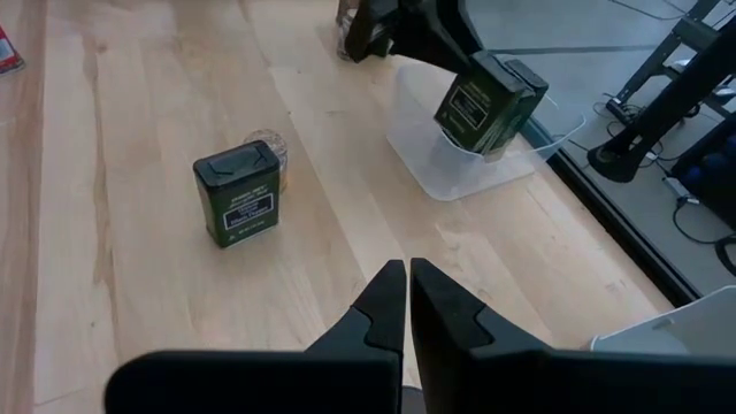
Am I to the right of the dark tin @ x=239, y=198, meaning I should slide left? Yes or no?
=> yes
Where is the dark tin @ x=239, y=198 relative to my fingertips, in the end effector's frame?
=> left: 110 mm, then down: 36 mm, then forward: 171 mm
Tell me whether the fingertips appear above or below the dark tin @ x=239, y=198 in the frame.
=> below
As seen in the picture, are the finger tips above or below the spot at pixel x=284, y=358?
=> above
